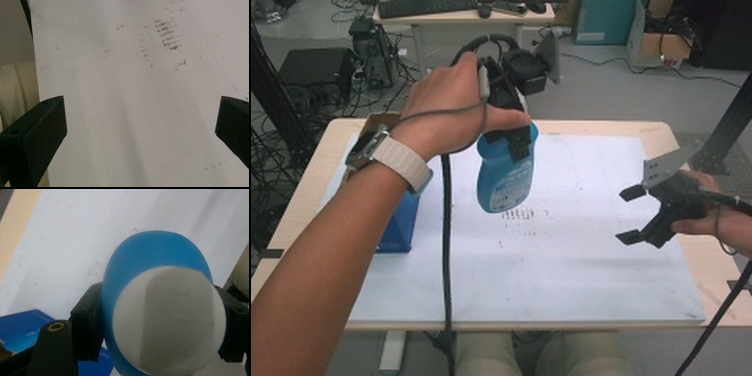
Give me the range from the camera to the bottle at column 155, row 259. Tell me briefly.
From the viewpoint of this photo, the bottle at column 155, row 259 is 7 cm away.

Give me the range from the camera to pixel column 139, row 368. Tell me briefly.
From the viewpoint of this photo, pixel column 139, row 368 is 6 cm away.

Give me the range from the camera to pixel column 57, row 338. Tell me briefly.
From the viewpoint of this photo, pixel column 57, row 338 is 6 cm away.

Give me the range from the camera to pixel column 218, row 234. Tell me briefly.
From the viewpoint of this photo, pixel column 218, row 234 is 37 cm away.

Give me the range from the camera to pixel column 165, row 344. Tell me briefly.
From the viewpoint of this photo, pixel column 165, row 344 is 6 cm away.

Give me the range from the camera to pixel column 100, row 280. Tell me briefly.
From the viewpoint of this photo, pixel column 100, row 280 is 42 cm away.

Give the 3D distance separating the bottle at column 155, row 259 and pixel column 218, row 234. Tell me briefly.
Straight-line distance, the bottle at column 155, row 259 to pixel column 218, row 234: 37 cm.

